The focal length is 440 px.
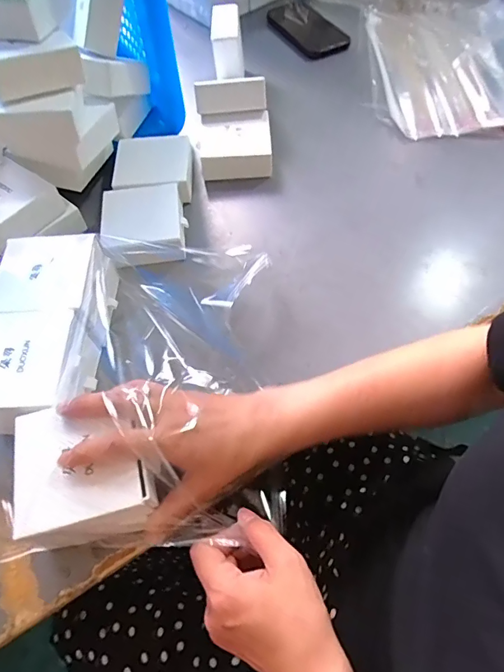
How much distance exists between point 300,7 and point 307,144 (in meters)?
0.416

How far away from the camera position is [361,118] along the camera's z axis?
2.104 ft

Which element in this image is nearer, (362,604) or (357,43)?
(362,604)

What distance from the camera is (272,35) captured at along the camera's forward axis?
764 mm

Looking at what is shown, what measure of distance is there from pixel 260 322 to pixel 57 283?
0.650ft

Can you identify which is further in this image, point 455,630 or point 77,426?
point 77,426

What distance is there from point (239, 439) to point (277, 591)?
4.04 inches

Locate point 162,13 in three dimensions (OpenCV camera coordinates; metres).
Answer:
(-0.102, -0.369, 0.500)

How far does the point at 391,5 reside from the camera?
796 mm

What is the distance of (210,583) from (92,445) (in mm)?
125

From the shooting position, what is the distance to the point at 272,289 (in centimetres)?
47.9

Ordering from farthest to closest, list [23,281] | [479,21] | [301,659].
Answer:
[479,21]
[23,281]
[301,659]

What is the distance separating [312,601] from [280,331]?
24.3 cm

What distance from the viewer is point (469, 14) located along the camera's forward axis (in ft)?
2.415

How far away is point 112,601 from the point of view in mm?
481

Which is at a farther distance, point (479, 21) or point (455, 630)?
point (479, 21)

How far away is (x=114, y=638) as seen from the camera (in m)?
0.456

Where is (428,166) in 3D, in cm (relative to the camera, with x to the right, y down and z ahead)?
(23.3, -22.3, 57.6)

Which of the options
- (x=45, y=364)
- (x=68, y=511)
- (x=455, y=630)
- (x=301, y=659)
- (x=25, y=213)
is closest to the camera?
(x=455, y=630)

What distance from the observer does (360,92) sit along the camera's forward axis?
664 mm

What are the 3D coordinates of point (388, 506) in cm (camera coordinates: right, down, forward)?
(13.7, 17.1, 43.9)

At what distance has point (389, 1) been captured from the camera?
79.9 cm

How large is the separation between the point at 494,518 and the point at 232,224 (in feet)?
1.395
